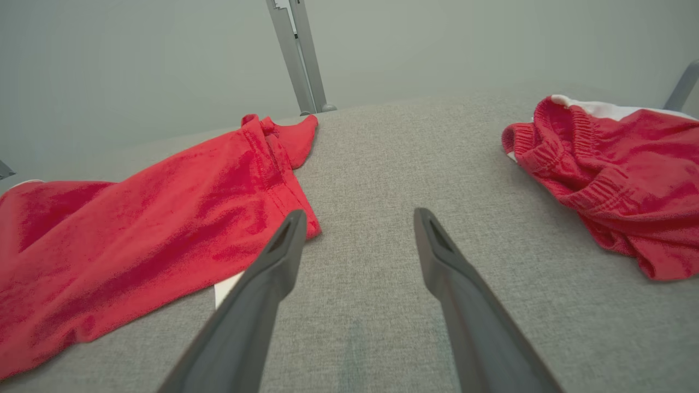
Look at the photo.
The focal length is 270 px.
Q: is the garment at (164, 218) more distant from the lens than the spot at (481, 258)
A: yes
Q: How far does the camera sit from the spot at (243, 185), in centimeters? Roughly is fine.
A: It's roughly 24 centimeters from the lens.
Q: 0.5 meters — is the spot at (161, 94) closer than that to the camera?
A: no
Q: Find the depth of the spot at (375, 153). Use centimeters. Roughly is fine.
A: Maybe 28 centimeters.
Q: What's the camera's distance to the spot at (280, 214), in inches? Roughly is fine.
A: Looks like 9 inches.
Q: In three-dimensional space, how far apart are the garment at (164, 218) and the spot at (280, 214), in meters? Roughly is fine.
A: Approximately 0.09 meters.
